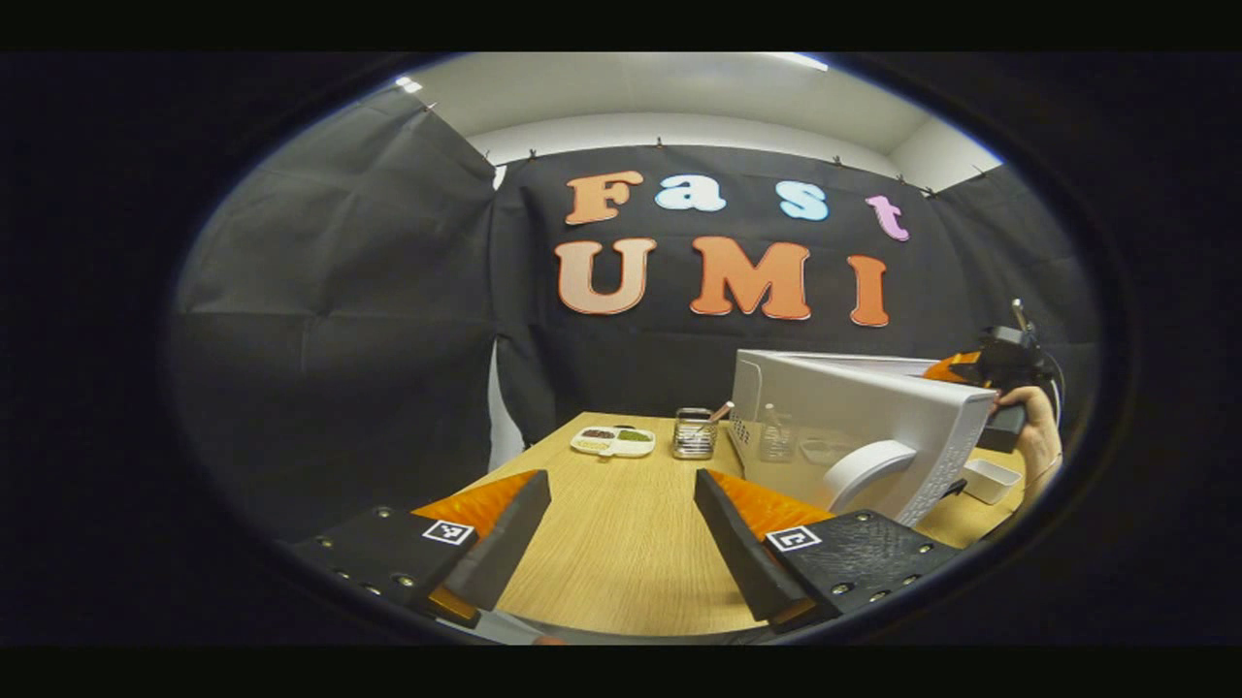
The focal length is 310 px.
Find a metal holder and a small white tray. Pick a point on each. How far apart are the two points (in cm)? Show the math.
Metal holder: at (692, 428), depth ≈ 56.8 cm
Small white tray: at (602, 444), depth ≈ 58.0 cm
Gap across the image ≈ 17.8 cm
Depth gap = 58.0 − 56.8 = 1.2 cm
Distance = √(gap across the image² + depth gap²) = √(17.8² + 1.2²) = 17.8 cm
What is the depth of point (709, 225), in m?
0.909
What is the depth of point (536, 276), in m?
1.069
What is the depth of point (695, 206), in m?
0.929
